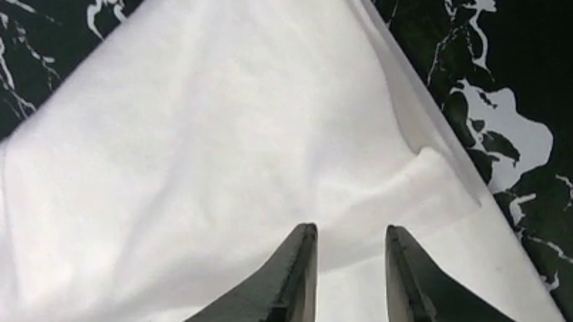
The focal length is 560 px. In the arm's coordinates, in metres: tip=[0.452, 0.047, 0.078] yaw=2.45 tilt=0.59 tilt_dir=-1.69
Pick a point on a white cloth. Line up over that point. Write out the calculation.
White cloth: at (254, 106)
Spot straight below the gripper: (403, 165)
Offset right in the image ≈ -0.062 m
Offset up in the image ≈ 0.015 m
Image right, in the arm's axes = (cos(yaw), sin(yaw)) = (cos(2.45), sin(2.45)) = (-0.770, 0.638)
Image up, in the arm's axes = (-sin(yaw), cos(yaw)) = (-0.638, -0.770)
Move = offset right · image right + offset up · image up = -0.062 · (-0.770, 0.638) + 0.015 · (-0.638, -0.770) = (0.038, -0.051) m
Goal = tip + move = (0.452, 0.047) + (0.038, -0.051) = (0.490, -0.004) m
Length of the move = √(0.038² + (-0.051)²) = 0.064 m
Lined up to begin with (within 0.02 m)? 0.064 ≥ 0.02, so no
